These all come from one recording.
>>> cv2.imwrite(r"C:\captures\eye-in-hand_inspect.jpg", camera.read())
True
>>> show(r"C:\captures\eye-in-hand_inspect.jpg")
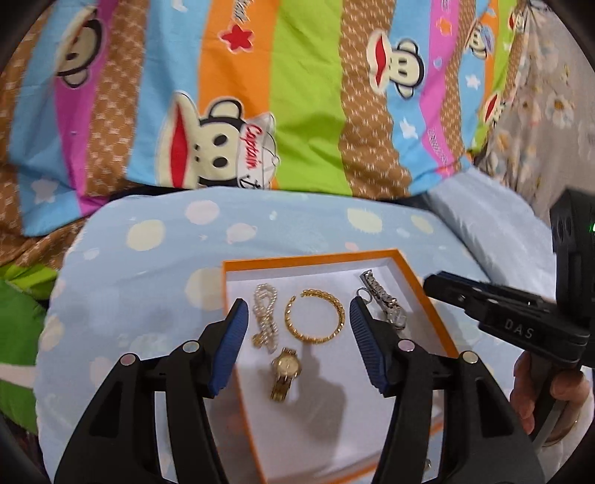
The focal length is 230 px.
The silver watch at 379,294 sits 0.239 m from the camera.
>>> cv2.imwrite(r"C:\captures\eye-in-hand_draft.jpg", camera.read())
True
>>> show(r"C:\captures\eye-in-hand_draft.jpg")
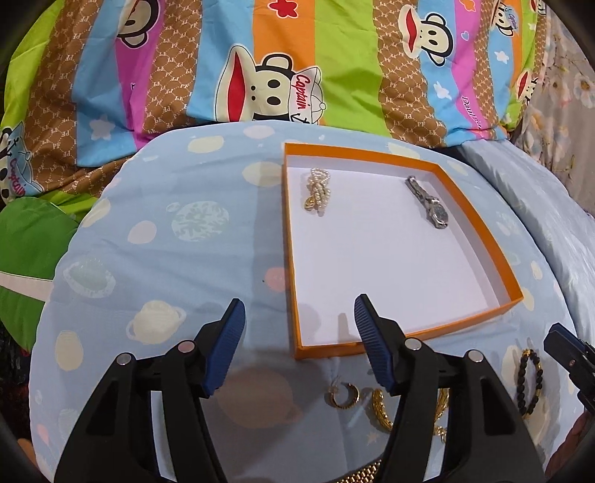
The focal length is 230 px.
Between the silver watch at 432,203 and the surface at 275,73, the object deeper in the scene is the surface at 275,73.
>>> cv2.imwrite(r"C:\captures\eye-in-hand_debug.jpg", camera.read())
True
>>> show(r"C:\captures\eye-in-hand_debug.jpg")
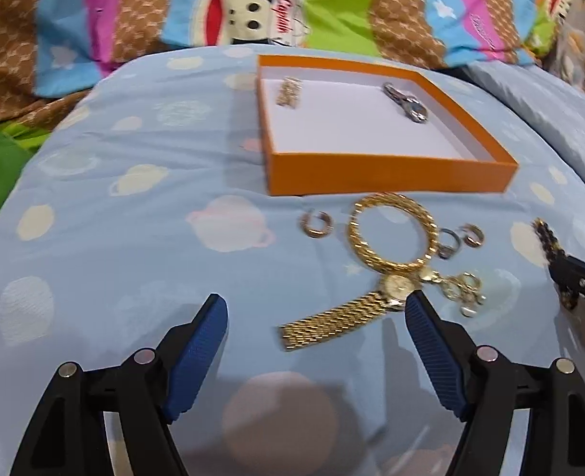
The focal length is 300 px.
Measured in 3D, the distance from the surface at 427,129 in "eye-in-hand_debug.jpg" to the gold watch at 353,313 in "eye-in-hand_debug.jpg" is 0.224 m.
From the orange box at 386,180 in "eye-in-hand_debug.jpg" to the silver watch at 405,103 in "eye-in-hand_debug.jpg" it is 0.163 m.
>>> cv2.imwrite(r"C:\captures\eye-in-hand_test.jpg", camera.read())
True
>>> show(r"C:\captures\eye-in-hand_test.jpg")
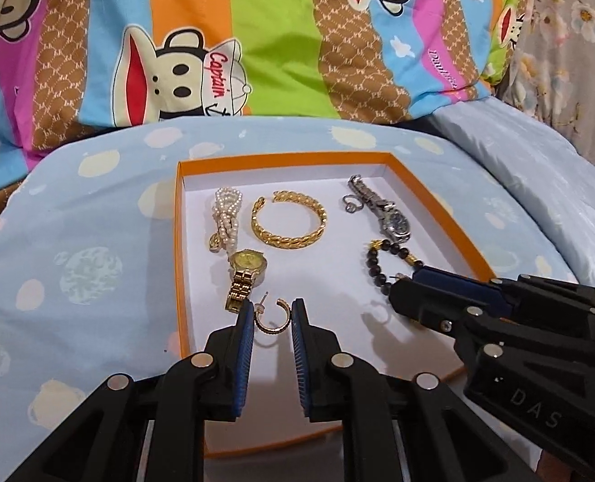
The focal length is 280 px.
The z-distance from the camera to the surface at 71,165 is 0.230 m.
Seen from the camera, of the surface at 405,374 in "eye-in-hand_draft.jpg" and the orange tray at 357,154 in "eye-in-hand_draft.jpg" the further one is the orange tray at 357,154 in "eye-in-hand_draft.jpg".
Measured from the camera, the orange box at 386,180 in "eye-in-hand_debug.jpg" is 0.184 m away.
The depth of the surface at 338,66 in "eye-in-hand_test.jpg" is 0.421 m.
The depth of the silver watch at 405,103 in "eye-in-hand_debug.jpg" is 0.286 m.
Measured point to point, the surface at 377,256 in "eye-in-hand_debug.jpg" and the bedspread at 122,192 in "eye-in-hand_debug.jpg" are 0.168 m apart.
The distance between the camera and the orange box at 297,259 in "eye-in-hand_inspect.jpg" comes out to 0.229 m.
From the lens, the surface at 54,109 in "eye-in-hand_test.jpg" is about 0.266 m away.
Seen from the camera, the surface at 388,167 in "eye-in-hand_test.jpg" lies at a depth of 0.273 m.
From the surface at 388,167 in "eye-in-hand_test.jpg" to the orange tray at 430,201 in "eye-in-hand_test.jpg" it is 0.066 m.
